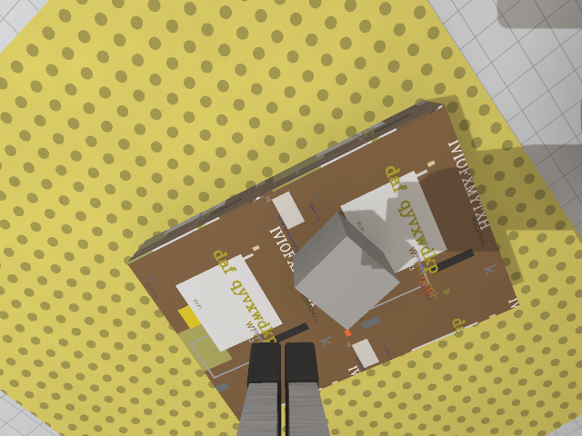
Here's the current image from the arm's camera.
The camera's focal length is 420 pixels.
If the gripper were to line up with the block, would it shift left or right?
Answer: right
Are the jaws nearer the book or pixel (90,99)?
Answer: the book
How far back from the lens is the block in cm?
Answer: 19.7 cm
